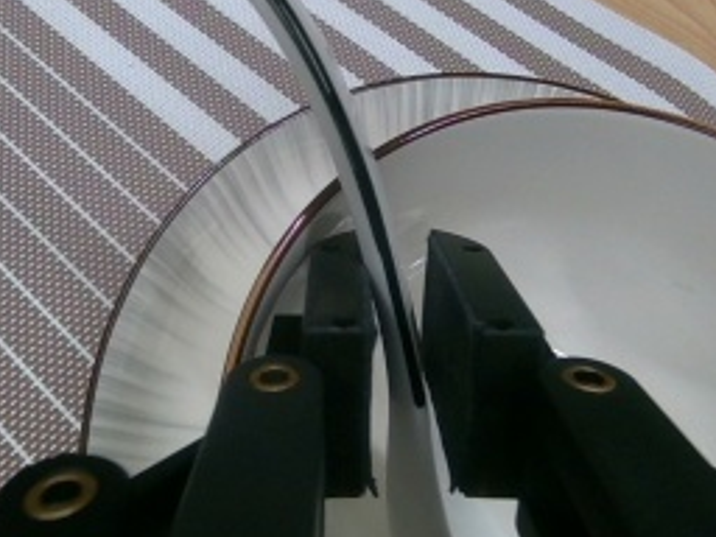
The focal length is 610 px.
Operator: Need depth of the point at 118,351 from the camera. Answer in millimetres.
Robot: 124 mm.
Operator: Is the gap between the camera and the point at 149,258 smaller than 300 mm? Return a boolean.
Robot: True
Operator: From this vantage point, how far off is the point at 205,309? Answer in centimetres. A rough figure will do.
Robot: 14 cm.
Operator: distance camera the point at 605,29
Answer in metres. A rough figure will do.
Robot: 0.22 m.
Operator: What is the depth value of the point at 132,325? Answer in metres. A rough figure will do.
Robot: 0.13 m.
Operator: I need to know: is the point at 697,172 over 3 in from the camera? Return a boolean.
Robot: True
